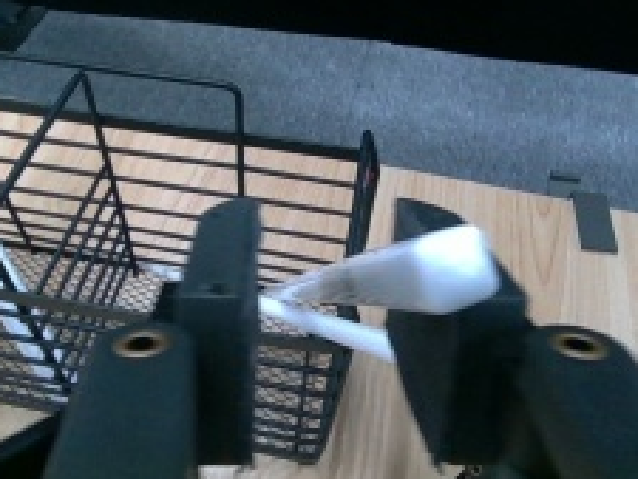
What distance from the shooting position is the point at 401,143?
4.240ft

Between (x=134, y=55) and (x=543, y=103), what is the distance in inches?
37.06

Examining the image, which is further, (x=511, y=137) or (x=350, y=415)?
(x=511, y=137)

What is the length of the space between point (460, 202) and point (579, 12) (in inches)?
32.79

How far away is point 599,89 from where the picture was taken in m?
1.437

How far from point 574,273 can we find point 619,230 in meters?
0.047

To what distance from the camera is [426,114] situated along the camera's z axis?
1348 millimetres

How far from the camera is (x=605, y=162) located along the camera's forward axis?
4.242 feet

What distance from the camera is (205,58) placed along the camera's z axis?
1446 mm

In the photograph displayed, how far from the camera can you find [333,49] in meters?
1.477

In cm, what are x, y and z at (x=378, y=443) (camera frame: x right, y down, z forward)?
(2.8, 9.6, 28.6)

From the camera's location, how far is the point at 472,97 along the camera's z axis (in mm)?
1390

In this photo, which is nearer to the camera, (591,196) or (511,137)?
(591,196)

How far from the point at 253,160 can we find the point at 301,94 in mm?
1016

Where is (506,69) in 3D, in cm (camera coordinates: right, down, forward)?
(43.1, -39.3, 146.1)

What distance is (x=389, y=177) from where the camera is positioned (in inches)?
15.36

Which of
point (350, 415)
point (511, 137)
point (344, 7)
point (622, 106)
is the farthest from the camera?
point (622, 106)
